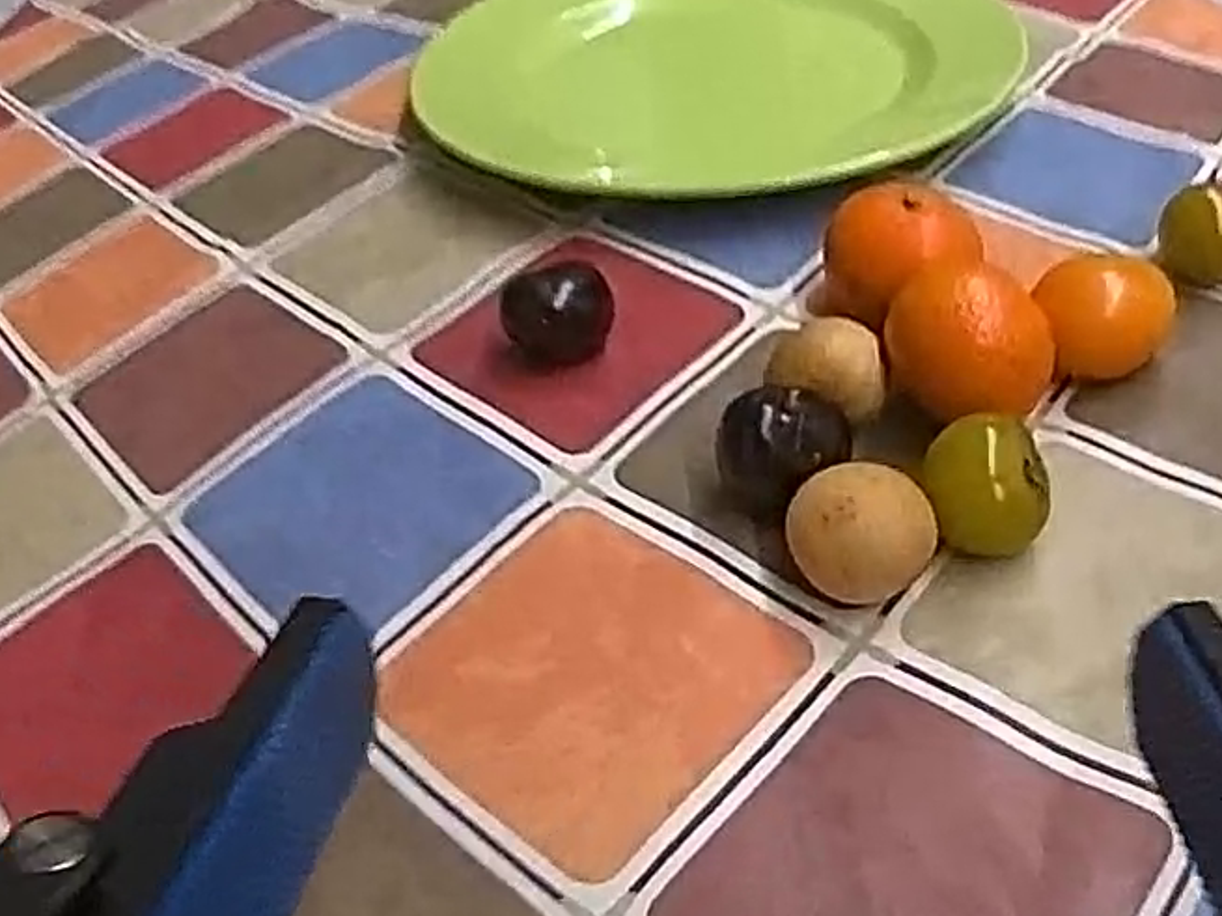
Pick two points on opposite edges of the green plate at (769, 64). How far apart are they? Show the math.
Actual span ~ 21.5 cm
Edges: (415, 68), (1025, 68)
Apparent span = 1025 - 415 = 610 px
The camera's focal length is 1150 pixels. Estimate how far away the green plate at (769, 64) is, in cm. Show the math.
Depth = focal length * actual span / apparent span = 1150 * 21.5 / 610 = 40.5 cm
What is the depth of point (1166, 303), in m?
0.264
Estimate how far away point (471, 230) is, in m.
0.343
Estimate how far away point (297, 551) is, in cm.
24.0
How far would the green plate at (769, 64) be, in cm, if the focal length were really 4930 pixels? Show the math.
Depth = focal length * actual span / apparent span = 4930 * 21.5 / 610 = 173.8 cm
